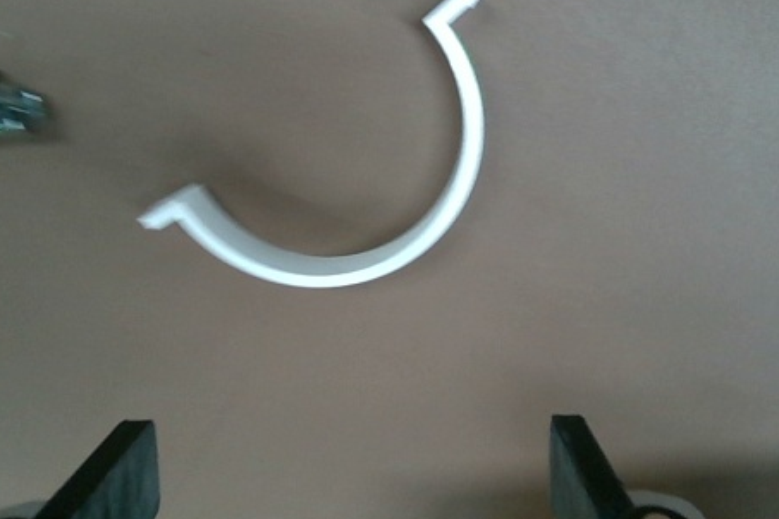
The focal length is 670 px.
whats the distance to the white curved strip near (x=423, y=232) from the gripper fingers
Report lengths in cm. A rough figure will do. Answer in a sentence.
Measured from the fingertips, the white curved strip near (x=423, y=232) is 17 centimeters away.

